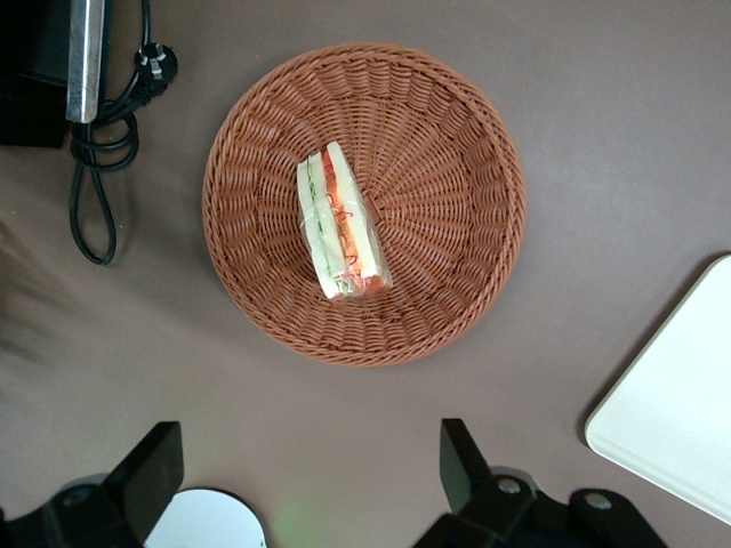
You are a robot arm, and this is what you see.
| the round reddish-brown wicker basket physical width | 290 mm. |
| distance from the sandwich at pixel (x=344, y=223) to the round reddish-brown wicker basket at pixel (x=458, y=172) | 137 mm. |
